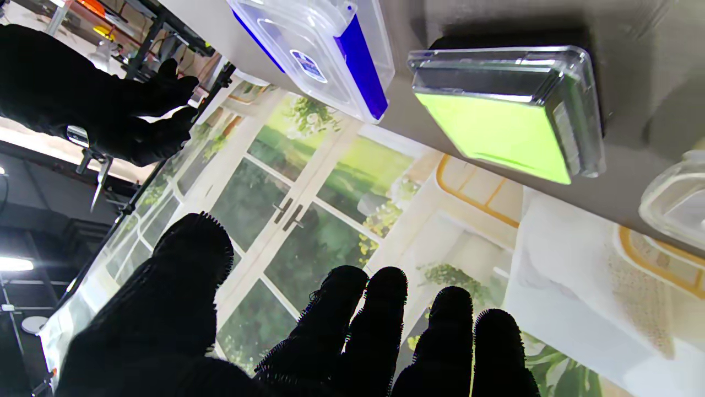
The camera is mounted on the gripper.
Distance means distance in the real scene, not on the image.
Measure the straight-line distance from the point at 386,173 to the point at 670,16. No need to be exact. 45 centimeters.
How far back from the lens is the point at 423,227? No need to be exact. 54 centimeters.
Of the point at 670,16 and the point at 423,160, which is a longer way from the camera? The point at 423,160.
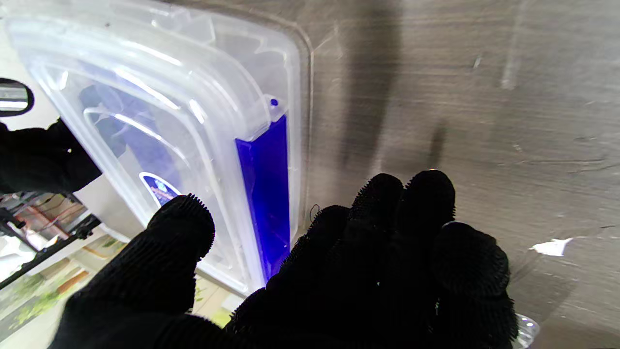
Measure the straight-line distance from the point at 332,28 to the point at 304,156. No need to be exact. 9 centimeters.
How far back from the lens is the point at 395,61? No need to be exact. 12 centimeters.
Of the point at 507,158 and the point at 536,260, which is a longer way from the camera? The point at 536,260.
